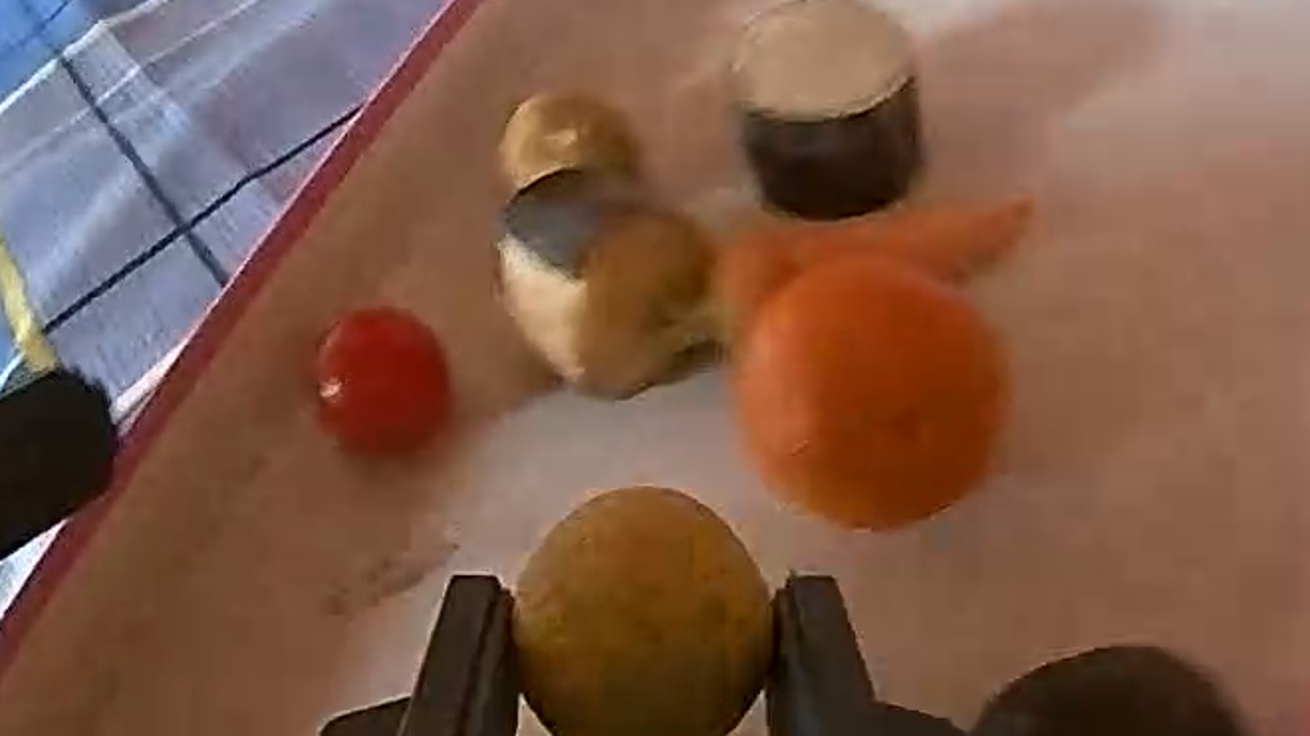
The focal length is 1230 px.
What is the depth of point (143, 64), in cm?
34.7
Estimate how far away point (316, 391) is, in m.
0.211
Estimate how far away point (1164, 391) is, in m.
0.185
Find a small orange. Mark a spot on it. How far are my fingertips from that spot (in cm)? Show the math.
Where the fingertips would meet: at (648, 622), depth ≈ 12.9 cm
Small orange: at (868, 391), depth ≈ 16.2 cm
Ahead = object depth - fingertip depth = 16.2 - 12.9 = 3.3 cm
Right of the fingertips ≈ 3.0 cm
Down from the fingertips ≈ -2.2 cm
Total distance = sqrt(ahead^2 + right^2 + down^2) = sqrt(3.3^2 + 3.0^2 + (-2.2)^2) = 5.0 cm
